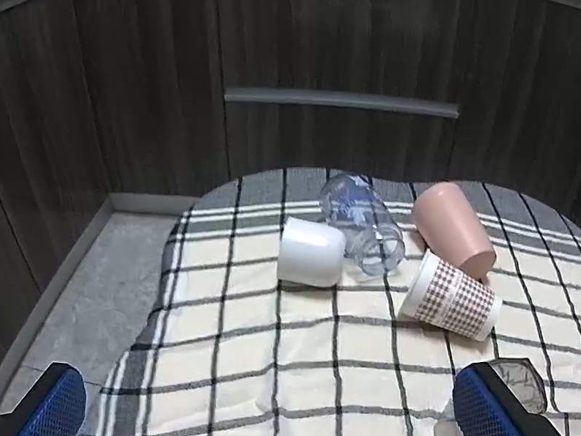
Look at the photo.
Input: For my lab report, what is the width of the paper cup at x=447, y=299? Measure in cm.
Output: about 5.8 centimetres
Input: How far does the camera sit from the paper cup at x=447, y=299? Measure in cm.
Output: about 40.7 centimetres
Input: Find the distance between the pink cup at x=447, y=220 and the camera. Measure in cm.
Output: about 49.0 centimetres
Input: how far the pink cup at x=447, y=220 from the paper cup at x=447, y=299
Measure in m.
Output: about 0.120 metres
